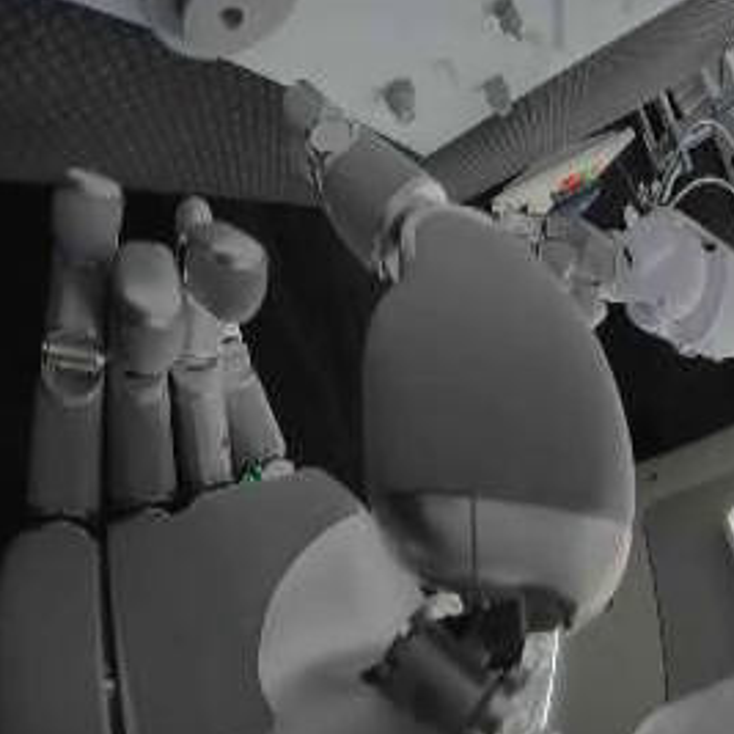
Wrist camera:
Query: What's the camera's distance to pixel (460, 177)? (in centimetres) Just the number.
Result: 52.9
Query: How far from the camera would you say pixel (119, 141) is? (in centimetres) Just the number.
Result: 15.6
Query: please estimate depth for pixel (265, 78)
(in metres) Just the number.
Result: 0.166
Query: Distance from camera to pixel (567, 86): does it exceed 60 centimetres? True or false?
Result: false
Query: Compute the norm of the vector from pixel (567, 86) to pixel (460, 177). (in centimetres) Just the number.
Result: 21.2
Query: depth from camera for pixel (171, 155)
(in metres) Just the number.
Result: 0.194
